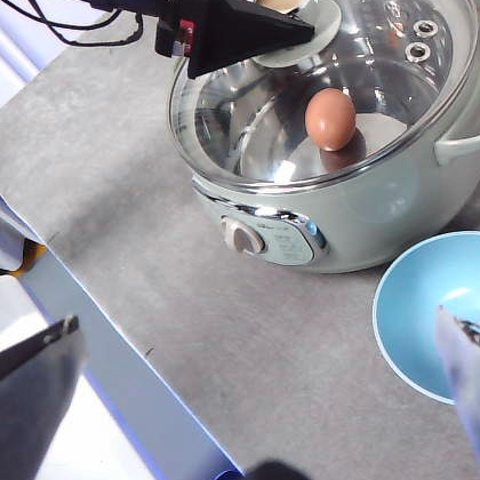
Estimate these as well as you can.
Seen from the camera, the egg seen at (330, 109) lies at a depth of 0.419 meters.
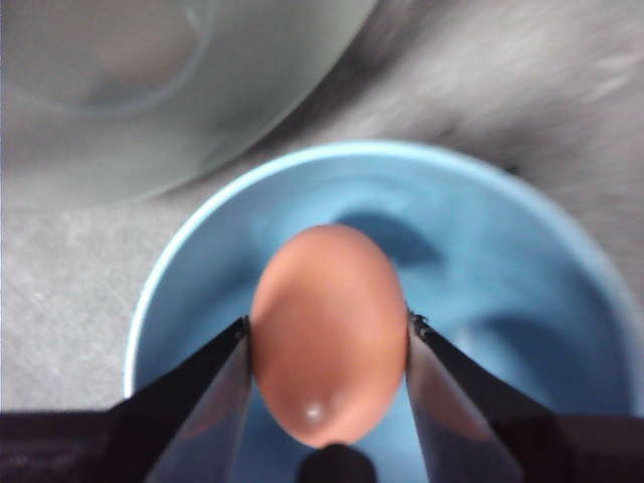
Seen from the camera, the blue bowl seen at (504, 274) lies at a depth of 0.131 meters.
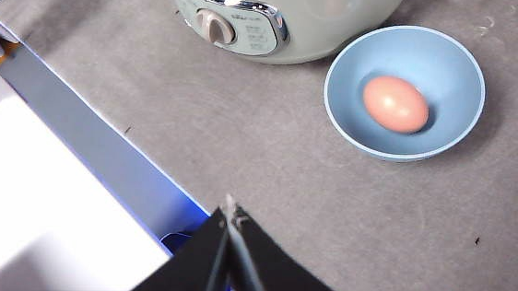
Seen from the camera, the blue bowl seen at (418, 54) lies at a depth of 0.369 meters.
